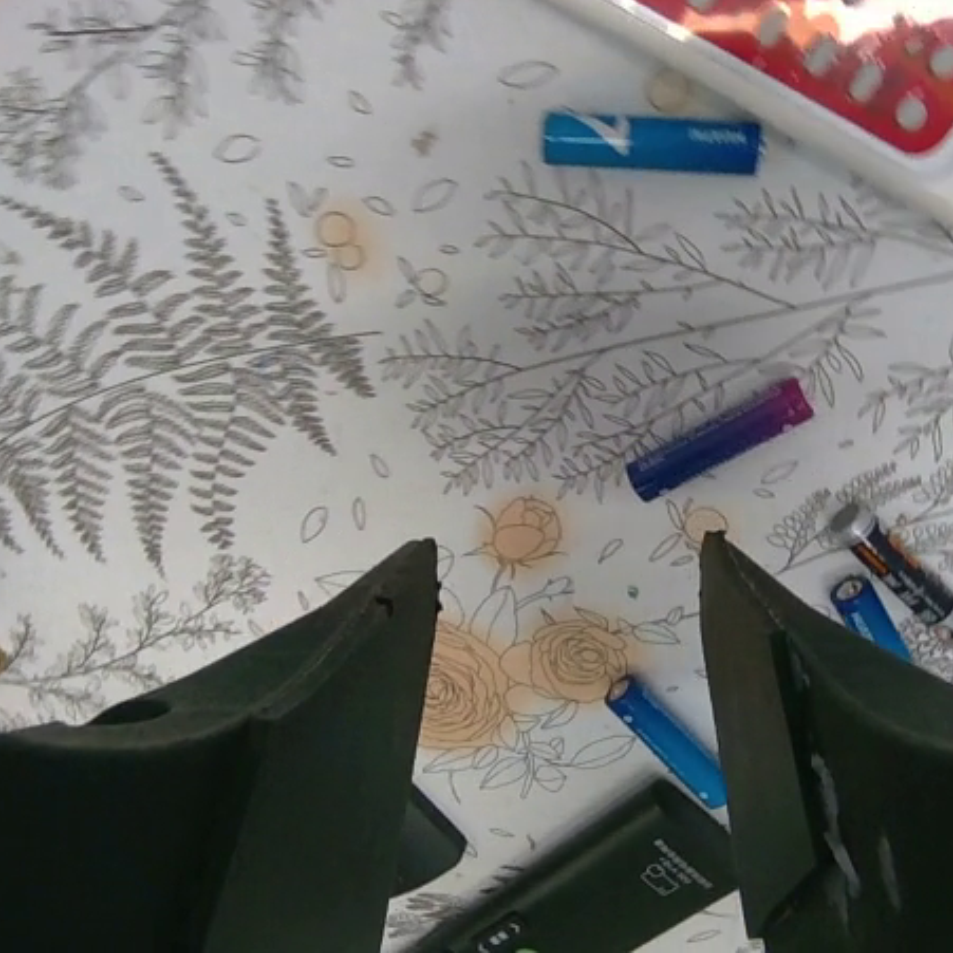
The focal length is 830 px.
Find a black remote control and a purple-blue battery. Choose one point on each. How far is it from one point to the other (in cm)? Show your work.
Black remote control: at (647, 867), depth ≈ 22.6 cm
Purple-blue battery: at (577, 140), depth ≈ 16.2 cm
Offset across the image ≈ 17.6 cm
Depth offset = 22.6 - 16.2 = 6.4 cm
Distance = sqrt(offset across the image^2 + depth offset^2) = sqrt(17.6^2 + 6.4^2) = 18.7 cm
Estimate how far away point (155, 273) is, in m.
0.195
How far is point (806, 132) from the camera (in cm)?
15.1
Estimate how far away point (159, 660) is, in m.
0.240
